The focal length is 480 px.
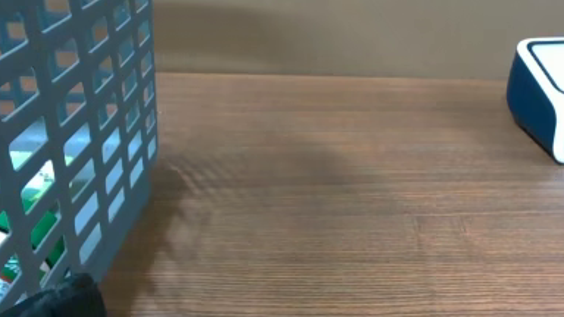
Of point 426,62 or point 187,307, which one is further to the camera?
point 426,62

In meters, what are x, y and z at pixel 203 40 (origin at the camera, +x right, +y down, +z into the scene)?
(-0.098, -0.151, 0.617)

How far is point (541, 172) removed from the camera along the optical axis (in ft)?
1.40

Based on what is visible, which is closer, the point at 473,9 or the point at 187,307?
the point at 187,307

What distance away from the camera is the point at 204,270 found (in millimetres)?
345

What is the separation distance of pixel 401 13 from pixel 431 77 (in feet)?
0.32

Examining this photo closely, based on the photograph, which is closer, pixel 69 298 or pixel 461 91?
pixel 69 298

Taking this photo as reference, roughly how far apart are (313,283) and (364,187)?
12.1cm

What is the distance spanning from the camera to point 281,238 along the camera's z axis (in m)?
0.37

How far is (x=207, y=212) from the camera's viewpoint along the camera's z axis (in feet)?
1.31

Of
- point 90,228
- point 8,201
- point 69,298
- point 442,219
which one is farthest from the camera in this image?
point 442,219

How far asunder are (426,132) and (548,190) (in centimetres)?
13.6

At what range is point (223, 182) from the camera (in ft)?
1.42

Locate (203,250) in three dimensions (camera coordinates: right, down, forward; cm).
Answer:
(-5.6, 6.6, 36.2)

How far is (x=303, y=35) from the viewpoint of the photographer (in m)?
0.60

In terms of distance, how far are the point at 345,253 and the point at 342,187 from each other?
3.23 inches

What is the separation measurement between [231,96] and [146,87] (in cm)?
21.0

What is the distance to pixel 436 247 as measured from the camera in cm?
35.2

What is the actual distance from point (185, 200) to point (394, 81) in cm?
32.3

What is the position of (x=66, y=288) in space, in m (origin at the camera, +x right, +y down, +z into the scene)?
(-0.038, 0.023, 0.092)

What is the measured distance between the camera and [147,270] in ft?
1.14

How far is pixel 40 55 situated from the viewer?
216 millimetres

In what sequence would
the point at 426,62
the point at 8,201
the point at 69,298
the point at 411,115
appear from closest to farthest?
the point at 69,298
the point at 8,201
the point at 411,115
the point at 426,62
